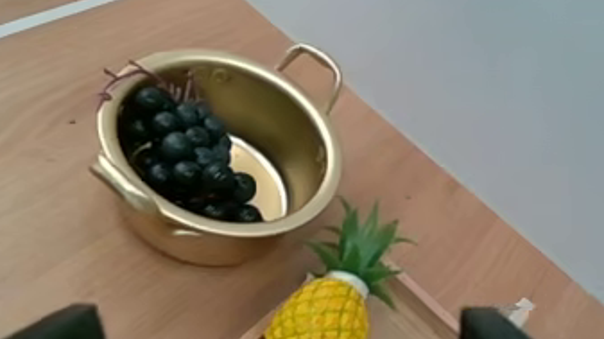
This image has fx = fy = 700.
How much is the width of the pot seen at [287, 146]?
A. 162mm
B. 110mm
A.
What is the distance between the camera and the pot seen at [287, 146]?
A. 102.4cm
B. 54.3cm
B.
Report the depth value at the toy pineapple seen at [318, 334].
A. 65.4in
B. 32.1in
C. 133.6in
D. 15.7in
D.
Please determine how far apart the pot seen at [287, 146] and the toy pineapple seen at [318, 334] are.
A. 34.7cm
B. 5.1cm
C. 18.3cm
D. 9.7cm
C.
